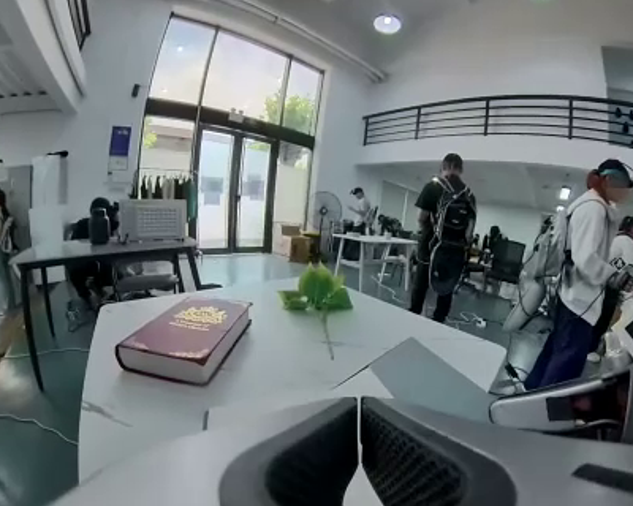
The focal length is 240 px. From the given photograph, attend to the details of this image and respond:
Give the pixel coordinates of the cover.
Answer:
[431, 375]

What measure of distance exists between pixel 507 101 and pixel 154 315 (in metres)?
5.387

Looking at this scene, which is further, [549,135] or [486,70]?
[486,70]

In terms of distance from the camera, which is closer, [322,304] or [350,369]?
[350,369]

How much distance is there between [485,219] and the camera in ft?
15.650

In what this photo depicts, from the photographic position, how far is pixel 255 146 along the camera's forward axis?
4.699 m

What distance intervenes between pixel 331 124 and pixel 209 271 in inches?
157.86

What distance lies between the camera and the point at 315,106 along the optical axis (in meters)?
5.189

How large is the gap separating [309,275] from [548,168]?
182.71 inches

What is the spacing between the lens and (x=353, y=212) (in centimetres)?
541.3

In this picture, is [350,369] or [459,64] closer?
[350,369]

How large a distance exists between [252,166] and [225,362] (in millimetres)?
4907

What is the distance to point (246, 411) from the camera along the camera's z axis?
0.266 m

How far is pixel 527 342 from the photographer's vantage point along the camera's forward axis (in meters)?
1.794

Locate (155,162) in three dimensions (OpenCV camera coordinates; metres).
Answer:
(-2.669, -1.522, 3.637)

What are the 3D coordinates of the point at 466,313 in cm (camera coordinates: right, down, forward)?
(184.0, 73.9, 254.7)

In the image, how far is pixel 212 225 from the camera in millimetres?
4498

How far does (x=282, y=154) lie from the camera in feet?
16.460
